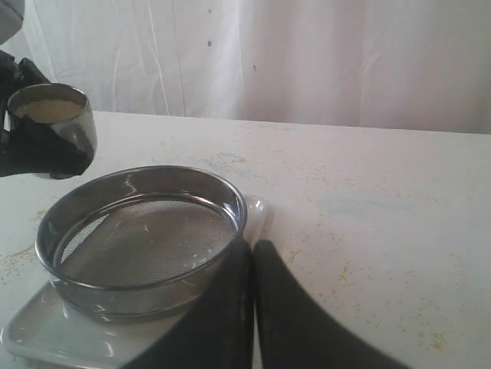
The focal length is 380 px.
From the wrist camera's view, if the gripper slides right, is it moving toward or away from the sieve at (133, 244)?
=> away from
After the wrist spins the camera 180 degrees about its viewing axis, where does the sieve at (133, 244) appear, right or left?
=> right
